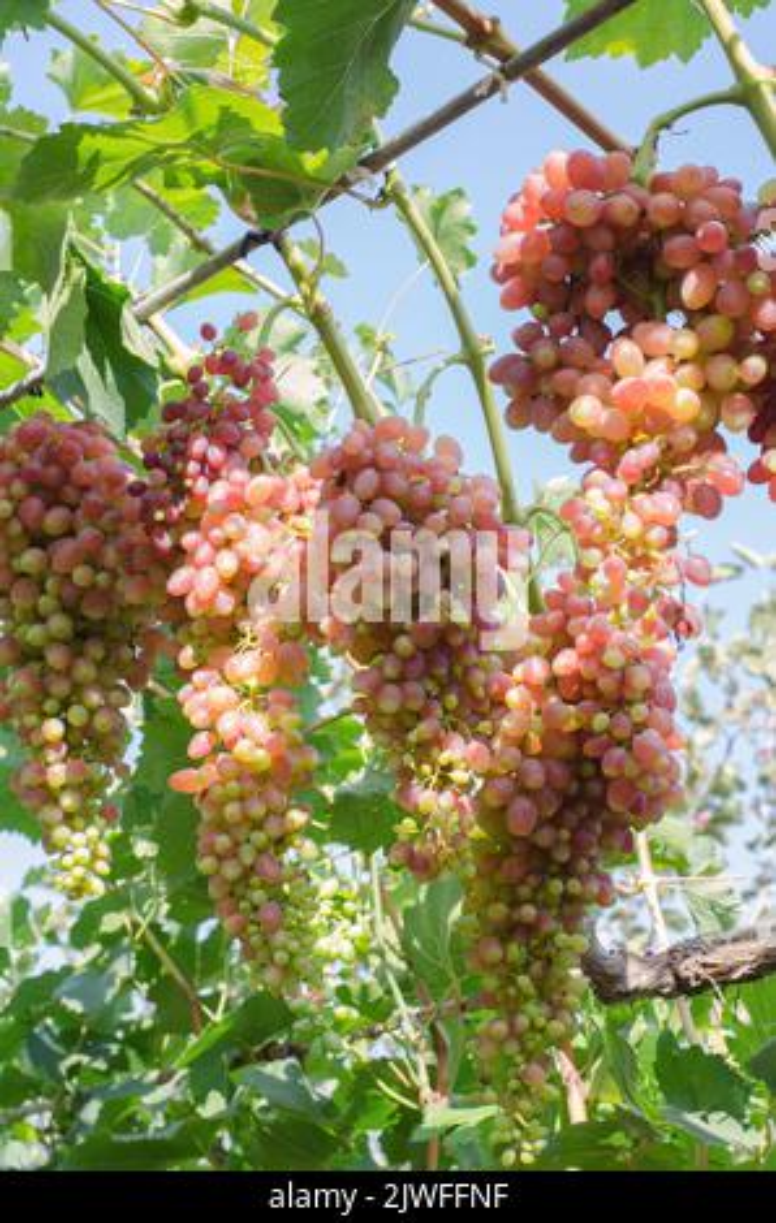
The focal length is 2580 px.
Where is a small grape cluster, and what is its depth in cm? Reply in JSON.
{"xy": [243, 659], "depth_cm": 114.5}
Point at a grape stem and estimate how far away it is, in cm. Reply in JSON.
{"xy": [464, 334], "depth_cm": 132.8}
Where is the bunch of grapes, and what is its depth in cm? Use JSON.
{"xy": [571, 779], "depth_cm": 109.9}
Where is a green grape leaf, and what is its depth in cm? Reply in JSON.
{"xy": [188, 147], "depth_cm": 132.3}
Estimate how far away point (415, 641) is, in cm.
109.1
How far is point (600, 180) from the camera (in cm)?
109.5
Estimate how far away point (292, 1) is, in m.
1.211
